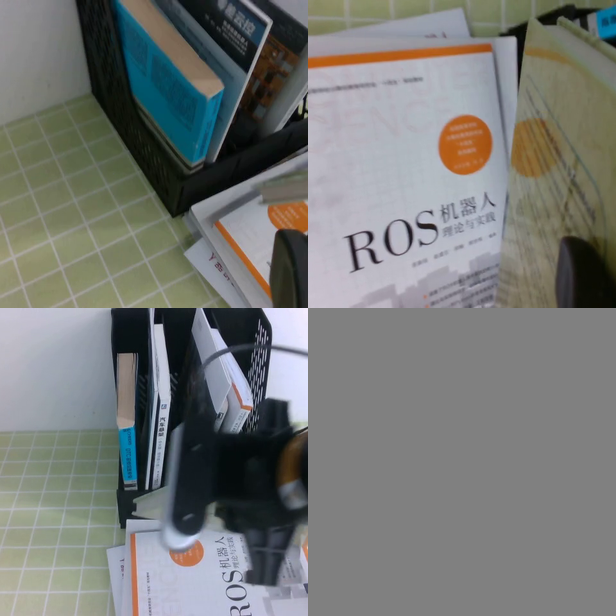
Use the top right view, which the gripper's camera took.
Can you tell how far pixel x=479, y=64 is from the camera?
13.7 in
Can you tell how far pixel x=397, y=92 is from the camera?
12.4 in
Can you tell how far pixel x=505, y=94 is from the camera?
14.4 in
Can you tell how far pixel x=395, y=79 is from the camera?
12.3 in
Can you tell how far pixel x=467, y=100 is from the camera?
13.5 in
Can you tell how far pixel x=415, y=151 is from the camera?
12.7 in
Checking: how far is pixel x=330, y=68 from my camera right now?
11.5 in
